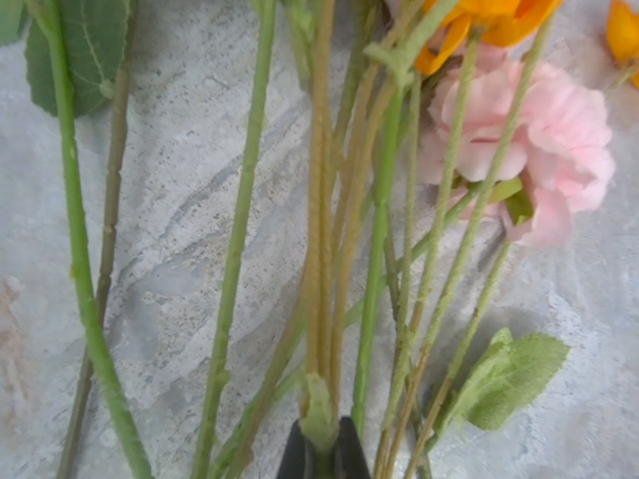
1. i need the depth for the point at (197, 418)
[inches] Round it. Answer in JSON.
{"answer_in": 5}
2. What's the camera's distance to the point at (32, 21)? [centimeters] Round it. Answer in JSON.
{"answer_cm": 14}
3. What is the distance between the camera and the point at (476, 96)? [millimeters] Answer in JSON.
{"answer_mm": 127}
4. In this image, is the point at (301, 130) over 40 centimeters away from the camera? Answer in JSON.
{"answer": false}
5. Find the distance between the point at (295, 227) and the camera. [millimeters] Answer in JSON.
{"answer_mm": 149}
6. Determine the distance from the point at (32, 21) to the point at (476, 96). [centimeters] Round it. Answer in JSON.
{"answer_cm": 19}
